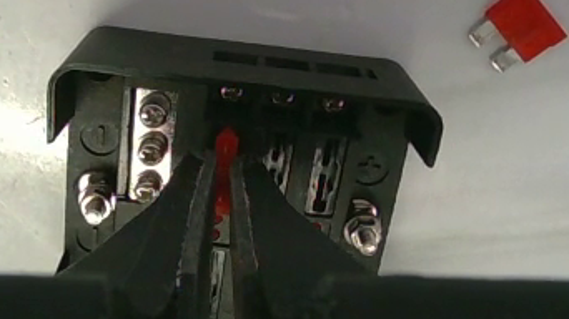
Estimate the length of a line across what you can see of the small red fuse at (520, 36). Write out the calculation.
Actual span ≈ 1.8 cm
Edge pixels: (492, 4), (537, 56)
Apparent span = sqrt((537 - 492)^2 + (56 - 4)^2) = 69 px
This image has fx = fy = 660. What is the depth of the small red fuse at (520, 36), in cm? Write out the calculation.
Depth = focal length * actual span / apparent span = 660 * 1.8 / 69 = 17.2 cm
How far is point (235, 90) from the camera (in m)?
0.151
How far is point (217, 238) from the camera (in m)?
0.164
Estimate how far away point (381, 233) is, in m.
0.167
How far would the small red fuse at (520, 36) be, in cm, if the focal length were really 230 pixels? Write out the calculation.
Depth = focal length * actual span / apparent span = 230 * 1.8 / 69 = 6.0 cm
